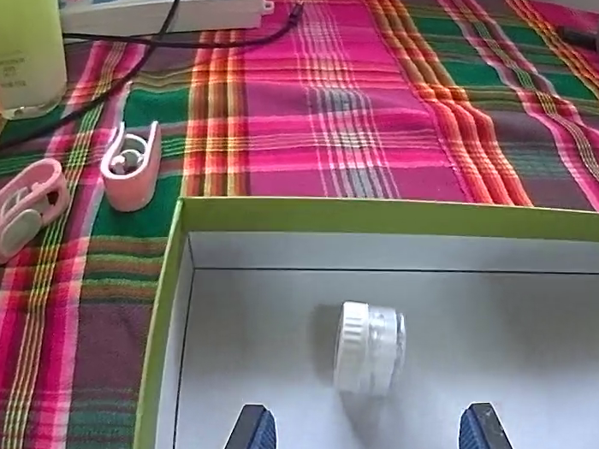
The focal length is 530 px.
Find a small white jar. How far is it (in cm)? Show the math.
Pixel: (369, 345)
Edge pixels: (362, 397), (376, 306)
Size in the image = sqrt((376 - 362)^2 + (397 - 306)^2) = 92 px
True size ≈ 2.7 cm
Depth = focal length * true size / size in the image = 530 * 2.7 / 92 = 15.6 cm
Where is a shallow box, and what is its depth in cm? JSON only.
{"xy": [435, 226], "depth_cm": 18.4}
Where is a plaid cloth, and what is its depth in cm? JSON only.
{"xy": [453, 115], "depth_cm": 27.0}
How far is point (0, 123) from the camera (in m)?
0.237
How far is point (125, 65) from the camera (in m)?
0.278
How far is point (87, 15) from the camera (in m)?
0.287
